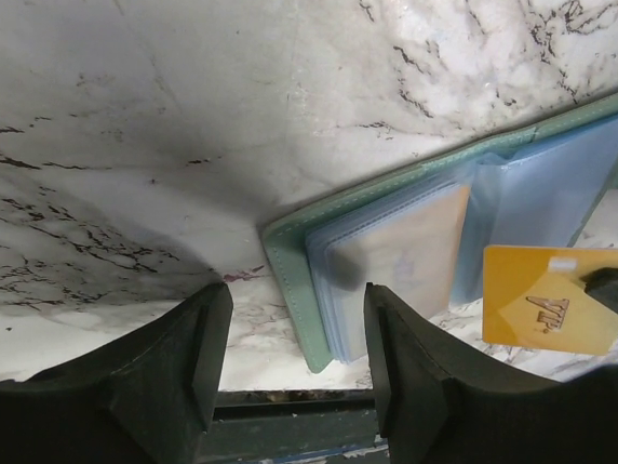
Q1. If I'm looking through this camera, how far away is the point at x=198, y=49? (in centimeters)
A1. 9.2 centimetres

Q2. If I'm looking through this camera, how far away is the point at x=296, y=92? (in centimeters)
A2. 10.8 centimetres

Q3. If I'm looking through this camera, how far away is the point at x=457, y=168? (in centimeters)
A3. 14.5 centimetres

